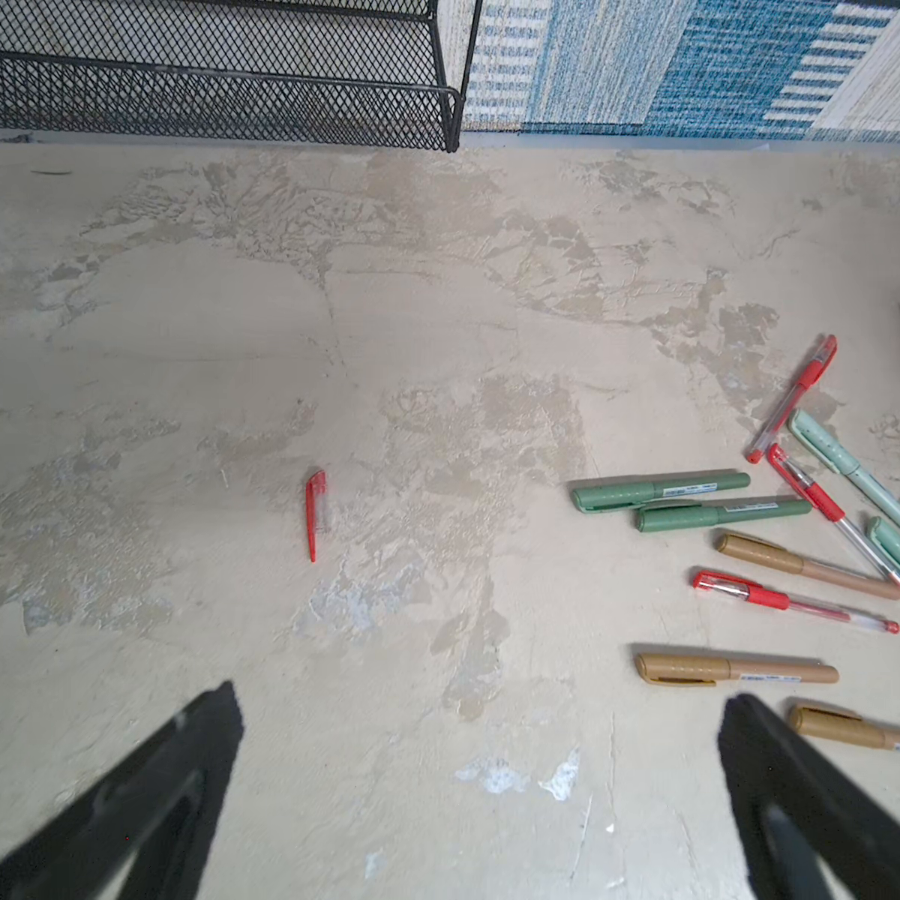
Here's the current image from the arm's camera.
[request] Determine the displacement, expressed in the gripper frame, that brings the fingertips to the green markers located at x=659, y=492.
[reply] Measured from the fingertips in the end effector's frame, the green markers located at x=659, y=492 lies 12.8 centimeters to the right, 10.0 centimeters down and 23.1 centimeters forward.
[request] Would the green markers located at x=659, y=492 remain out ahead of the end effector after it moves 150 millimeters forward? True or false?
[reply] true
